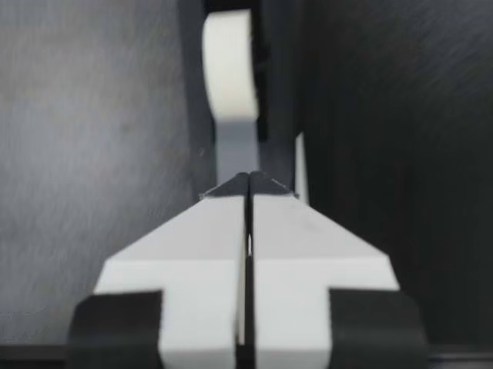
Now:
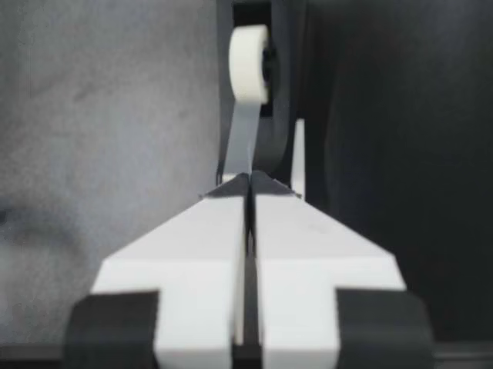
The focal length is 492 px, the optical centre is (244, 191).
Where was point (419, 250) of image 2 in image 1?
[456, 306]
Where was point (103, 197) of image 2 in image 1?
[13, 250]
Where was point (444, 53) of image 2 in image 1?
[484, 40]
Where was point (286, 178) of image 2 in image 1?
hidden
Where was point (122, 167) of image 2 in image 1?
[36, 205]
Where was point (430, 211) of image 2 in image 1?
[469, 254]
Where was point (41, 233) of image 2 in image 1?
out of view
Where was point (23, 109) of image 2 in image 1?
out of view
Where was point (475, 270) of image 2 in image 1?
out of view
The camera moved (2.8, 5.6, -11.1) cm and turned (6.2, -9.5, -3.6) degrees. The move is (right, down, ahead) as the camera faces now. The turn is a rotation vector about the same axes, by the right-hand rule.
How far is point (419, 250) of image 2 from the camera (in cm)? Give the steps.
In image 1: (456, 306)
Lens distortion: small
Corrected for the turn = (456, 306) rotated by (-6.2, 9.5, 3.6) degrees = (560, 396)
Parallax in y = 396 − 250 = 146 px
Pixels from centre = 396 − 191 = 205 px
Depth = (focal length × move down − pixels from centre × move ahead) ÷ parallax = (492 × 5.6 − 205 × (-11.1)) ÷ 146 = (2755.2 − (-2275.5)) ÷ 146 = 5030.7 ÷ 146 = 34.5 cm
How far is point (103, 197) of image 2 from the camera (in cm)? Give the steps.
In image 1: (13, 250)
Lens distortion: small
Corrected for the turn = (13, 250) rotated by (-6.2, 9.5, 3.6) degrees = (99, 288)
Parallax in y = 288 − 197 = 91 px
Pixels from centre = 288 − 191 = 97 px
Depth = (focal length × move down − pixels from centre × move ahead) ÷ parallax = (492 × 5.6 − 97 × (-11.1)) ÷ 91 = (2755.2 − (-1076.7)) ÷ 91 = 3831.9 ÷ 91 = 42.1 cm
